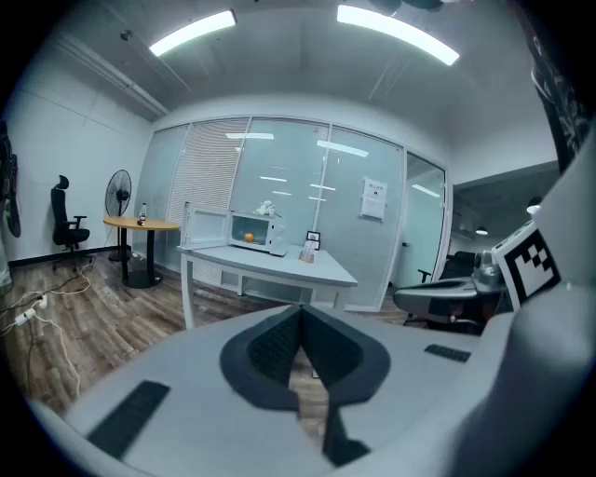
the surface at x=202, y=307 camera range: 120 centimetres
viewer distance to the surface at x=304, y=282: 65 centimetres
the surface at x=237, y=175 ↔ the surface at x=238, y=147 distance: 40 centimetres
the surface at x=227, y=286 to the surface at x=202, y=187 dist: 137 centimetres
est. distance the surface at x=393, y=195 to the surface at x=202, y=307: 259 centimetres
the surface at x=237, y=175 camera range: 160 centimetres
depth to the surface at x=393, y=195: 158 centimetres
